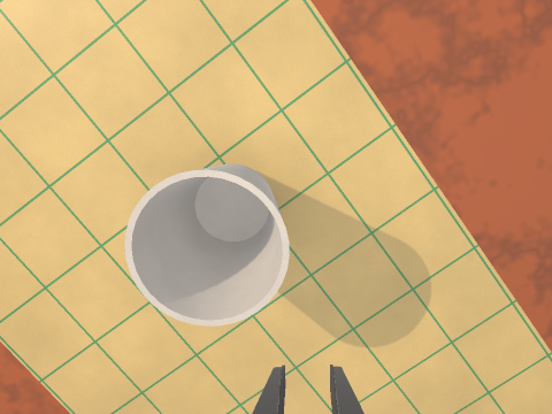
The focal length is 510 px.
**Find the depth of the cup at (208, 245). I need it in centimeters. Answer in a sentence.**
That's 30.2 centimetres.

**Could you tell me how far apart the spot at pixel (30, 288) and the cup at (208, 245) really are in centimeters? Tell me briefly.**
Straight line: 12.2 centimetres.

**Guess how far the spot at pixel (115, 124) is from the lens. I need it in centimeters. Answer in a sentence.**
I'd say 30.5 centimetres.

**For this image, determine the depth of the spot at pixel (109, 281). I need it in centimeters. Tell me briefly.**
32.8 centimetres.

